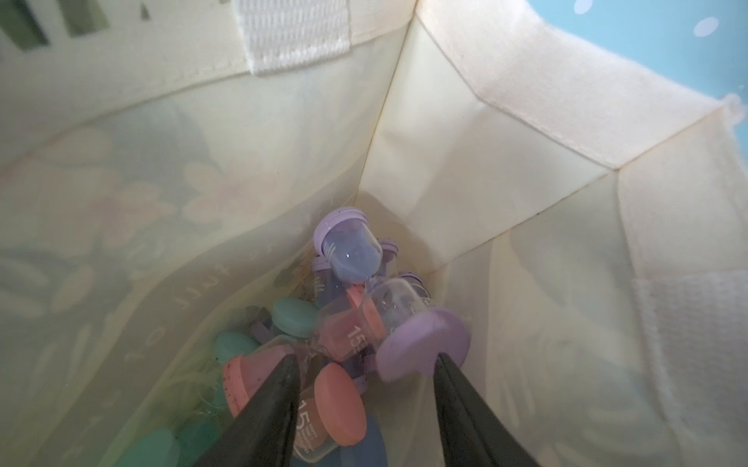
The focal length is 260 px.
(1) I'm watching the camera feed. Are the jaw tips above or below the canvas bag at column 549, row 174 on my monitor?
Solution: Below
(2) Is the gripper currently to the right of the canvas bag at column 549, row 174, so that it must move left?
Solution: No
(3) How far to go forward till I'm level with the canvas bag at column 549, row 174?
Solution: 3.7 centimeters
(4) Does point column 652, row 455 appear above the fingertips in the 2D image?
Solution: No
